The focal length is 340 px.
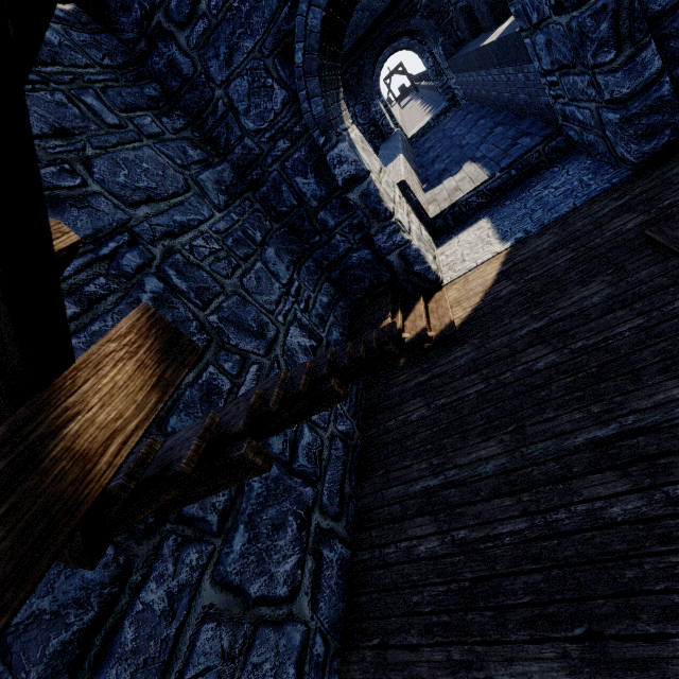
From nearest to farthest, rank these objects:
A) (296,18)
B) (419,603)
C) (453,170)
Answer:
(419,603)
(296,18)
(453,170)

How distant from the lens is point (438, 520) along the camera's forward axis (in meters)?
3.06

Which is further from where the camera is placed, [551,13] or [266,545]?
[551,13]

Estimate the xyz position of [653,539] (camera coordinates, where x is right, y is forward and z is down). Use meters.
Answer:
(1.92, 2.08, 1.22)

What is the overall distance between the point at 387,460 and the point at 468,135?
10.1m

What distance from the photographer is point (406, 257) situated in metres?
5.44

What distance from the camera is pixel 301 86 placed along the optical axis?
441 centimetres

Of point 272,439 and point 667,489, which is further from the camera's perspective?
point 272,439

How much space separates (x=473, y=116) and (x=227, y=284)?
1153 centimetres

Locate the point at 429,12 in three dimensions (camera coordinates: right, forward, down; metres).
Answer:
(3.28, 12.41, -11.97)

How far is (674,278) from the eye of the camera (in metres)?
3.15

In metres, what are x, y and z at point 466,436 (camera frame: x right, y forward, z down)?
(1.30, 3.47, 0.99)

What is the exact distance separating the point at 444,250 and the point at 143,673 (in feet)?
22.7

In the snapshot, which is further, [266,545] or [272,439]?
[272,439]

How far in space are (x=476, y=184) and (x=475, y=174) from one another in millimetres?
572

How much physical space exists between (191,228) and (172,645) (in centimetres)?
368

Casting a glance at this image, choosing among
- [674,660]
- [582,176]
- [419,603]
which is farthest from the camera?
[582,176]

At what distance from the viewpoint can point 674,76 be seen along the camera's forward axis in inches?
157

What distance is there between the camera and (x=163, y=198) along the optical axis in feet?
12.4

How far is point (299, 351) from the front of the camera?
440cm

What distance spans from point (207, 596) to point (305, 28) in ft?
18.9

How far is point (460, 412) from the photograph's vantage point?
3.74m

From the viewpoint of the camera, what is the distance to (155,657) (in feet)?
6.33
